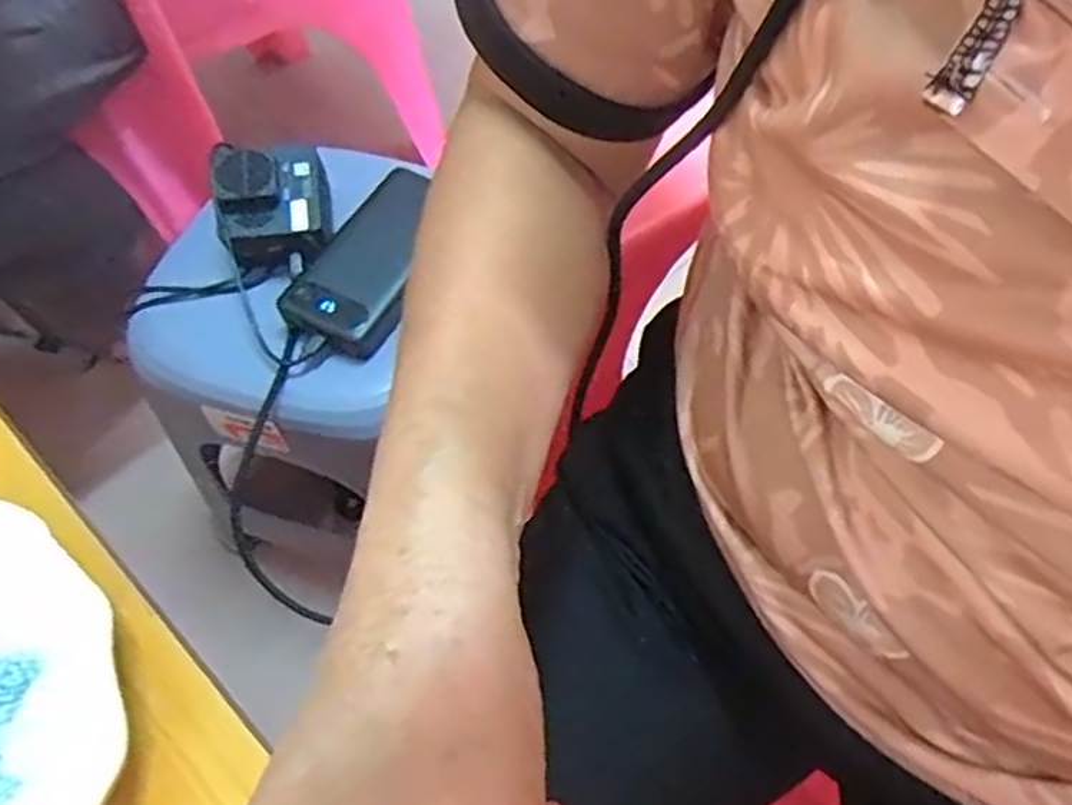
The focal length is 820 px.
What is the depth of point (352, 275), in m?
0.594
